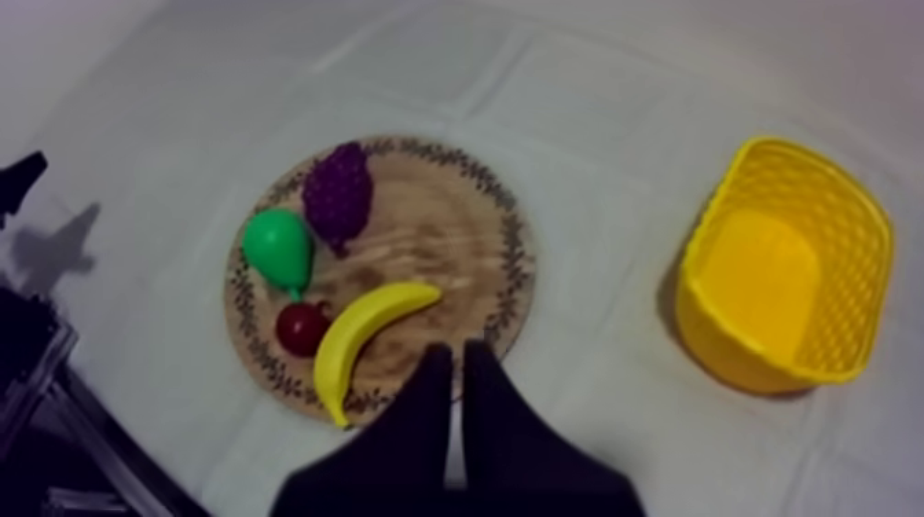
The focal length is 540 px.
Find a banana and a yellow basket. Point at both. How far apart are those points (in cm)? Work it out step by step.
Banana: at (399, 299), depth ~ 45.5 cm
Yellow basket: at (787, 257), depth ~ 49.0 cm
Difference across the image ~ 39.1 cm
Depth difference = 49.0 - 45.5 = 3.5 cm
Distance = sqrt(difference across the image**2 + depth difference**2) = sqrt(39.1**2 + 3.5**2) = 39.3 cm
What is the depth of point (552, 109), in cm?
59.0
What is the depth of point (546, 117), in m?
0.584
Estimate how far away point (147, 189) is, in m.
0.570
